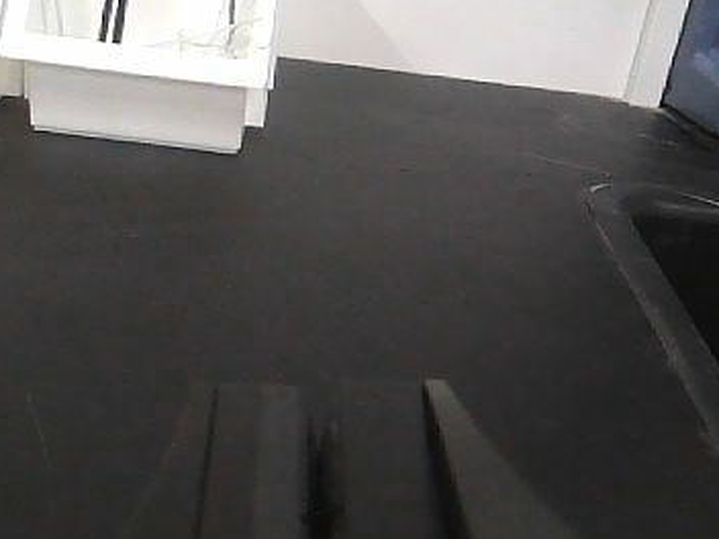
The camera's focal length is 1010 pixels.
| point <507, 190> to point <362, 219> dist (metres) | 0.11 |
| point <223, 352> to point <31, 382> dist (metres) | 0.08 |
| point <432, 107> to point <141, 519> dist (metres) | 0.65 |
| point <432, 107> depth value (metres) | 0.73 |
| lens-to-point <223, 352> distance (metres) | 0.44 |
